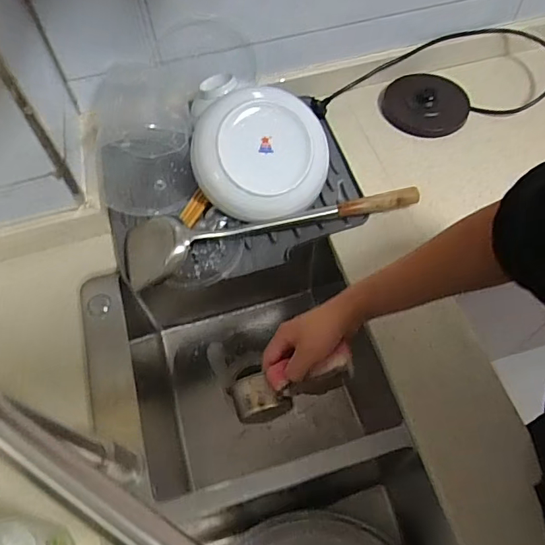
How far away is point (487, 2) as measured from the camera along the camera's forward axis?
0.802m

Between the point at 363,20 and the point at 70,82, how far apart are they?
455 mm

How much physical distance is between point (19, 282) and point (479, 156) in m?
0.701

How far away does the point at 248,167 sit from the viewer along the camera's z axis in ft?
2.137

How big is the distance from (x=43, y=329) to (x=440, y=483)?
19.95 inches

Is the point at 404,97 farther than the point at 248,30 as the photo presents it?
Yes

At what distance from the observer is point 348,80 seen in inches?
32.46

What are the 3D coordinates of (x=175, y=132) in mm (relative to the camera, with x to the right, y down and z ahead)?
(-129, -187, 649)

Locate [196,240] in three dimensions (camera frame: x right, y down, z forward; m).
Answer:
(-0.102, -0.043, 0.658)

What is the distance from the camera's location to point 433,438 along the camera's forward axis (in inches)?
21.27

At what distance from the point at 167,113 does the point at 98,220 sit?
0.587 ft

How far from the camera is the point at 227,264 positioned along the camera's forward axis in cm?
67.2

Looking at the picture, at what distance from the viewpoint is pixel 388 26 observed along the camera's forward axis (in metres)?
0.784

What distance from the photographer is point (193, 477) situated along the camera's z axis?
0.704m

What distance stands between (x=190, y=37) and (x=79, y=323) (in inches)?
16.96

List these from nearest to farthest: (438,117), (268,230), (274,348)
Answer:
(274,348)
(268,230)
(438,117)

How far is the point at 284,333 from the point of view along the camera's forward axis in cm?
52.0

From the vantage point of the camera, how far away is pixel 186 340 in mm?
844

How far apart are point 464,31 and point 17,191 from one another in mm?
752

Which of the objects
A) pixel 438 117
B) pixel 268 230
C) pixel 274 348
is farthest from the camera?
pixel 438 117

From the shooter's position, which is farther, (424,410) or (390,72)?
(390,72)

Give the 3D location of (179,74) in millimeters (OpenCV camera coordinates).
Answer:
(-142, -301, 738)

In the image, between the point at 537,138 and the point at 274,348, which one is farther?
the point at 537,138
